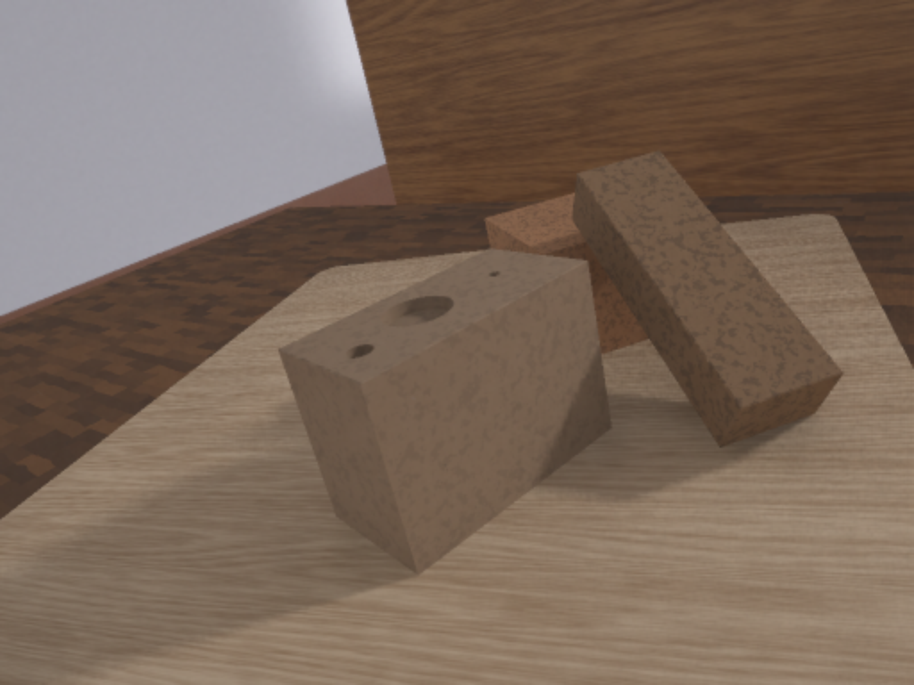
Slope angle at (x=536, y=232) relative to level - 0°
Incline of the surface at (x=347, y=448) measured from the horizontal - 90°
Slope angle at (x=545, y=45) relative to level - 90°
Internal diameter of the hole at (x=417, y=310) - 1 inch
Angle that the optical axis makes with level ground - 23°
